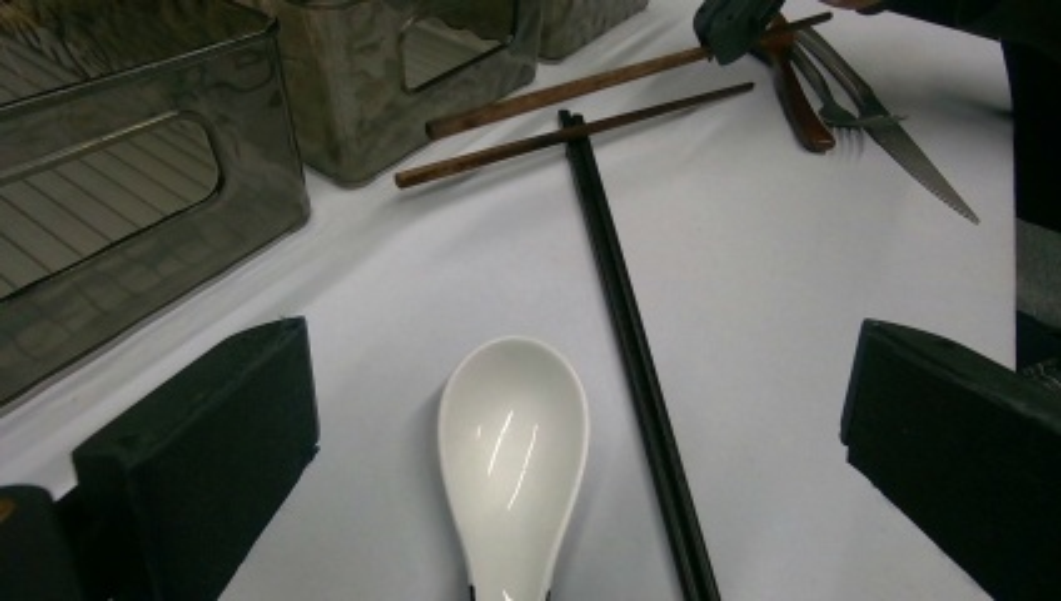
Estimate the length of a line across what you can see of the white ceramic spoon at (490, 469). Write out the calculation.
Real size ≈ 3.8 cm
Edges: (441, 469), (581, 469)
Size in pixels = 581 - 441 = 140 px
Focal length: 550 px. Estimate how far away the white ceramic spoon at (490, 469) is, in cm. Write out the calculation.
Distance from the camera = focal length × real size / size in pixels = 550 × 3.8 / 140 = 14.9 cm
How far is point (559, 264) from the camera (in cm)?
21.9
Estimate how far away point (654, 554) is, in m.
0.148
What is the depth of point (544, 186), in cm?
25.2
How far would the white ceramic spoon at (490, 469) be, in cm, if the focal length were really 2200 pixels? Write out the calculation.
Distance from the camera = focal length × real size / size in pixels = 2200 × 3.8 / 140 = 59.7 cm
